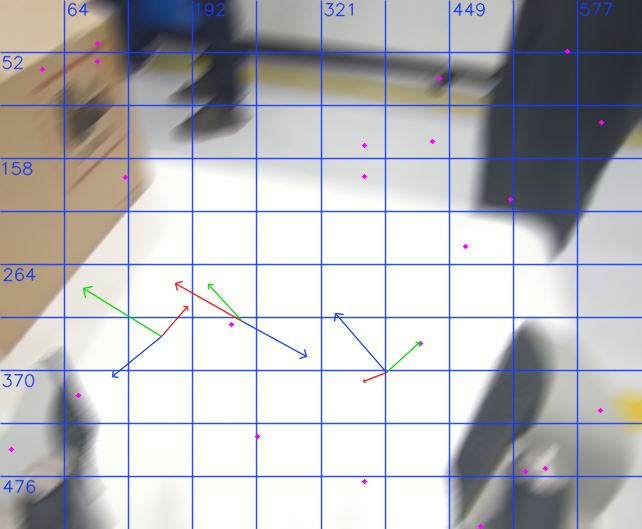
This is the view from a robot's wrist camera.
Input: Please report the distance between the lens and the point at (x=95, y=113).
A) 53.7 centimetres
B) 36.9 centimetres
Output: B
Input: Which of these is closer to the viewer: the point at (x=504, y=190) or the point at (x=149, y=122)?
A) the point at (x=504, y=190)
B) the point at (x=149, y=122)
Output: A
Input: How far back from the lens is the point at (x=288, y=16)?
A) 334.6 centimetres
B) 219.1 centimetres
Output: B
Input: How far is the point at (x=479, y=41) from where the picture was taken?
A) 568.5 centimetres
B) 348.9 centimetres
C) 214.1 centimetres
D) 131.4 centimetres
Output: C
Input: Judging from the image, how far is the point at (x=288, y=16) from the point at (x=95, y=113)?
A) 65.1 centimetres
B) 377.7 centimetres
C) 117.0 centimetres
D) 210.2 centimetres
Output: D
